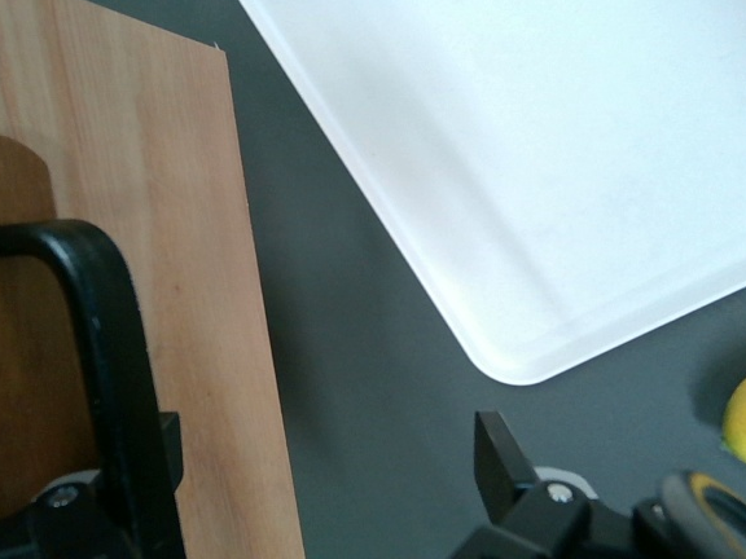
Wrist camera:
- sideways and up-down TCP shift to the dark bar handle located at (109, 365) (centimetres): left: 4.3 and up: 3.4
- the dark bar handle located at (109, 365) observed depth (centimetres): 10.6
